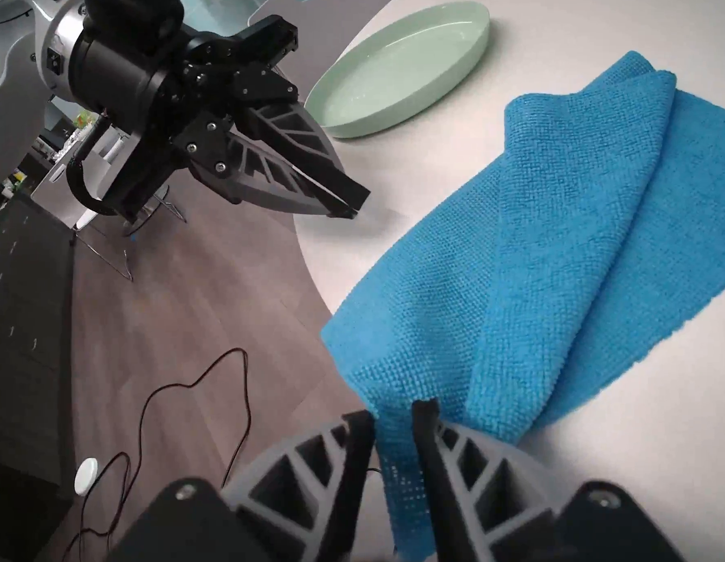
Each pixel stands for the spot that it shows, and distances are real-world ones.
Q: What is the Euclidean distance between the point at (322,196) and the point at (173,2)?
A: 113 mm
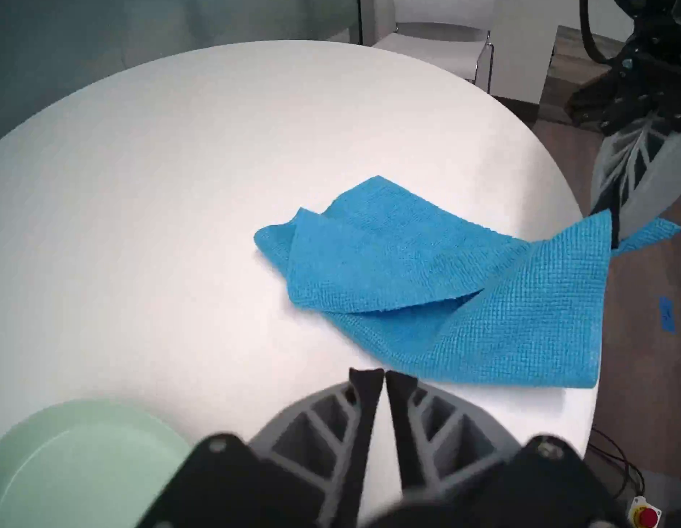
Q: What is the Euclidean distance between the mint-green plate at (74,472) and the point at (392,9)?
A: 2057 mm
